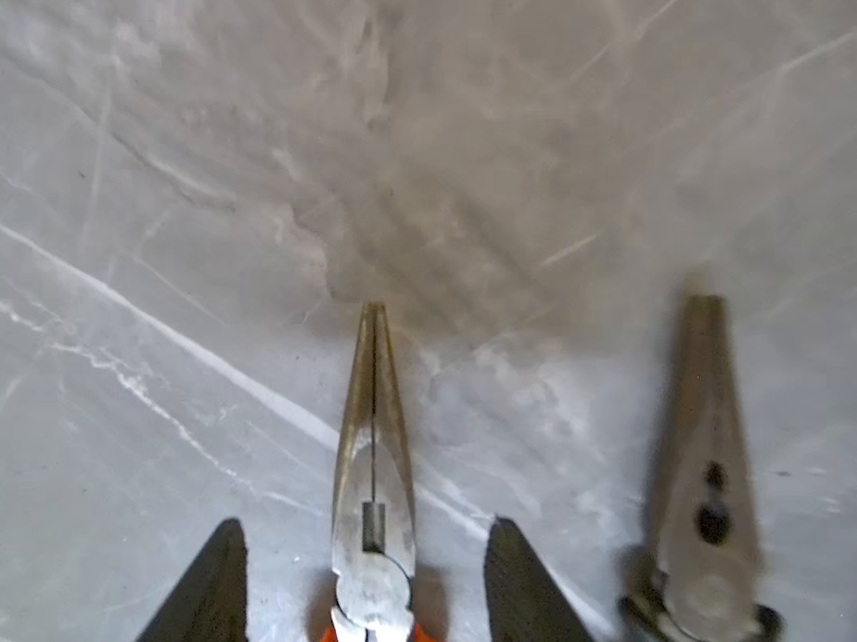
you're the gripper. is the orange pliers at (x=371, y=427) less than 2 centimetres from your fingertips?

no

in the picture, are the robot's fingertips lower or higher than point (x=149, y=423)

lower

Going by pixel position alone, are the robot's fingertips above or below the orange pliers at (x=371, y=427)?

below

